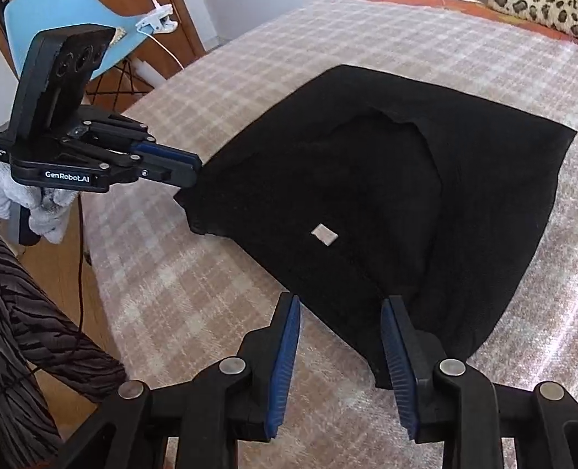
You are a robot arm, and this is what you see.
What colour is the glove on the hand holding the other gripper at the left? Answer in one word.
White
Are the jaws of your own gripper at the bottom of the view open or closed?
My gripper's jaws are open.
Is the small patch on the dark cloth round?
No, the small patch on the dark cloth is roughly rectangular.
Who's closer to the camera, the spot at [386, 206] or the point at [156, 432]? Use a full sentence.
Comparing how far the spot at [386, 206] and the point at [156, 432] are from the camera, the nearer is the point at [156, 432].
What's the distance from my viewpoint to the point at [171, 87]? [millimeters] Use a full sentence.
The point at [171, 87] has a depth from the camera of 489 millimeters.
